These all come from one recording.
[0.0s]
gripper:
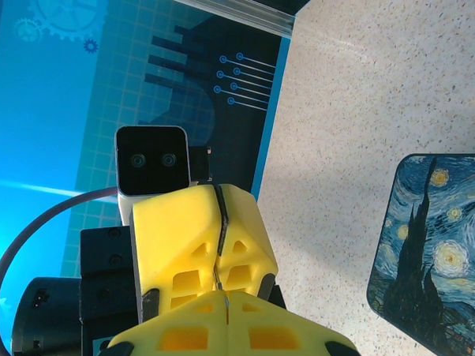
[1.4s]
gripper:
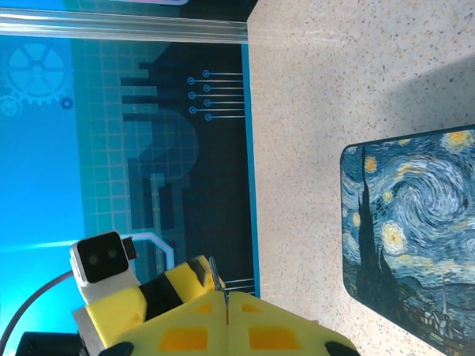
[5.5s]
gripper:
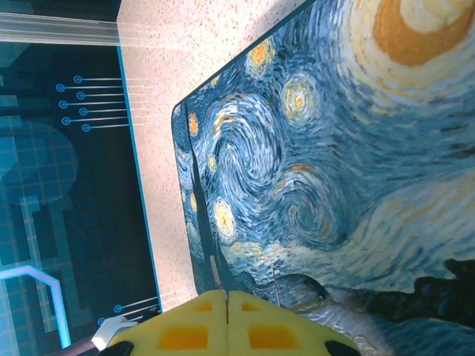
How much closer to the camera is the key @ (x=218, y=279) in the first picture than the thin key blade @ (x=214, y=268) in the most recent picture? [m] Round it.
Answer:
0.07 meters
